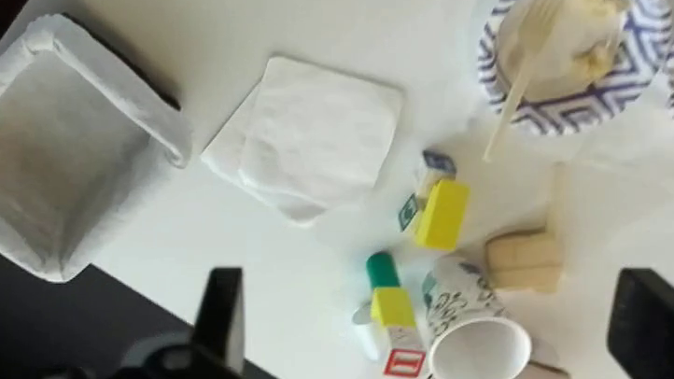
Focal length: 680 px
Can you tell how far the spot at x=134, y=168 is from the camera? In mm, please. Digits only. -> 563
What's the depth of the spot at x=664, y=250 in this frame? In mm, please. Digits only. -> 705
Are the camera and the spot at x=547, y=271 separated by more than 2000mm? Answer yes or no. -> No
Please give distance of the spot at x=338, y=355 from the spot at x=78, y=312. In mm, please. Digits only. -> 441
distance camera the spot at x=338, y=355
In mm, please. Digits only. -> 742
